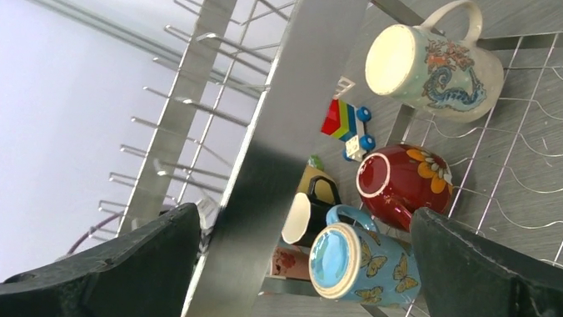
Input: If the photo were cut vertically halfway between the red mug at pixel (405, 178) and the cup, would the red mug at pixel (405, 178) be on the left or right piece?
Options: left | right
Output: right
Input: After img = np.fliplr(img), which side of the cream mug at pixel (426, 70) is the cup on, right or left?
Options: left | right
Output: right
Input: Which gripper side, left or right, should face the cream mug at pixel (426, 70) for a sideways push, as the camera sees it?
Options: left | right
Output: right
Input: Cropping slivers off the image's lower edge, which object is lost sooner, the cup or the cream mug at pixel (426, 70)?
Options: the cup | the cream mug
Output: the cup
Input: With two side-by-side cameras at this spot, which would have the smaller pixel offset between views: the cup or the cream mug at pixel (426, 70)?
Options: the cup | the cream mug
Output: the cup
